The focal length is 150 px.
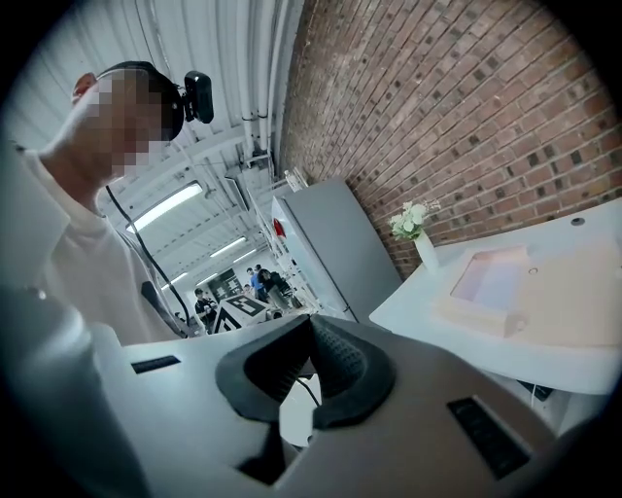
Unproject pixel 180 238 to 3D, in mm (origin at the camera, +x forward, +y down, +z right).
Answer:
(2842, -117, -3188)

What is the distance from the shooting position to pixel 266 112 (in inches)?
45.45

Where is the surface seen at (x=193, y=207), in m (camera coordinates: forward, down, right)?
(2.436, -0.725, -2.375)

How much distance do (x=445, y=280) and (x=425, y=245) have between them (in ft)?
0.57

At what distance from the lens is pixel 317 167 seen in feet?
4.58

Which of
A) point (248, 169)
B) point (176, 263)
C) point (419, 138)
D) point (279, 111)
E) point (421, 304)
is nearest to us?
point (421, 304)

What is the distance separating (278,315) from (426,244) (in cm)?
66.1

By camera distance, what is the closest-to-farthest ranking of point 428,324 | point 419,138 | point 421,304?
point 428,324, point 421,304, point 419,138

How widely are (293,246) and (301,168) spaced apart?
110.2cm

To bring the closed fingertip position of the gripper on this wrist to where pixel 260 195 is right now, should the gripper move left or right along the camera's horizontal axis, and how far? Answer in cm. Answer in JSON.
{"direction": "left", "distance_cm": 54.0}

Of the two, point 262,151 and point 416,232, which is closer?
point 416,232

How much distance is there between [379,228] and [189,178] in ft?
8.57

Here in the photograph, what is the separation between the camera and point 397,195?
82.1 cm

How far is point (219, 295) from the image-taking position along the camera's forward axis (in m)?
3.37

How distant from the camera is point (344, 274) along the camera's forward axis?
92.3 centimetres

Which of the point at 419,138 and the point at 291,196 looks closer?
the point at 419,138

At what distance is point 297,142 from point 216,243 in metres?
3.31

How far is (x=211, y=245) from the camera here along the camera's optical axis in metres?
3.41

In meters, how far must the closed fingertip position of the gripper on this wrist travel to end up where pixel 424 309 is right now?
0.53

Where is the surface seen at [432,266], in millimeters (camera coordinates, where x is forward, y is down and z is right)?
(552, 102, 553)

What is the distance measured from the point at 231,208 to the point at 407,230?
12.031 feet

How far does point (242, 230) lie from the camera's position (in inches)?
140.57

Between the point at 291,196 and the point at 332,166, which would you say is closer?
the point at 291,196

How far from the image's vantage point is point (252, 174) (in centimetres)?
213.8

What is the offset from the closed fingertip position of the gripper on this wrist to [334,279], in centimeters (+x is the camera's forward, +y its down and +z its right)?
(79.3, 17.4, 15.2)

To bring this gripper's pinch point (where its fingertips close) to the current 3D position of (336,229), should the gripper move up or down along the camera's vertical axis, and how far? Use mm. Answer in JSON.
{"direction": "up", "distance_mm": 152}

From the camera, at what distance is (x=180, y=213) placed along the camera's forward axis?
229.3 cm
